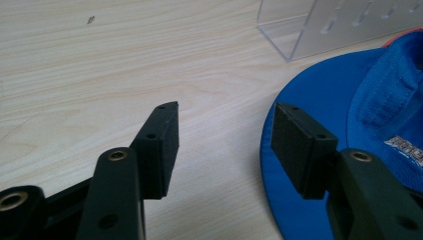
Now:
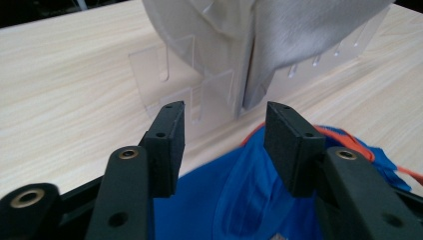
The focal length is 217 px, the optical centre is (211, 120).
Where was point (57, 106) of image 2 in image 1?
[172, 11]
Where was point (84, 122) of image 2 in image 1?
[199, 27]
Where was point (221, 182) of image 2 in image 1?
[363, 74]
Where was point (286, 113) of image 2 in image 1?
on the gripper
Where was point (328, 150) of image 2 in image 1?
on the gripper
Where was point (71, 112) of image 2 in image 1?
[186, 17]
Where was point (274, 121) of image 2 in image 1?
on the gripper
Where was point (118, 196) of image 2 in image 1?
on the gripper
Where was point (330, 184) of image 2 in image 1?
on the gripper
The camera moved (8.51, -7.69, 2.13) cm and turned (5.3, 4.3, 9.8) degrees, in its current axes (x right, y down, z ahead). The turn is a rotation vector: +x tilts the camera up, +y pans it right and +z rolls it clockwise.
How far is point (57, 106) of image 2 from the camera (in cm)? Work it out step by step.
In image 1: (172, 11)
Lens distortion: small
With the camera's turn undone = (172, 11) rotated by (-5.3, -4.3, -9.8) degrees = (141, 42)
Parallax in x = 141 - 57 = 84 px
Pixels from centre = 141 - 211 = -70 px
Depth = (focal length * move right - pixels from centre * move ahead) / parallax = (217 * 8.51 - (-70) * 2.13) / 84 = (1846.67 - (-149.1)) / 84 = 1995.77 / 84 = 23.8 cm
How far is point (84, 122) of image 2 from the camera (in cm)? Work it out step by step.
In image 1: (199, 27)
Lens distortion: small
With the camera's turn undone = (199, 27) rotated by (-5.3, -4.3, -9.8) degrees = (170, 54)
Parallax in x = 170 - 84 = 86 px
Pixels from centre = 170 - 211 = -41 px
Depth = (focal length * move right - pixels from centre * move ahead) / parallax = (217 * 8.51 - (-41) * 2.13) / 86 = (1846.67 - (-87.33)) / 86 = 1934 / 86 = 22.5 cm
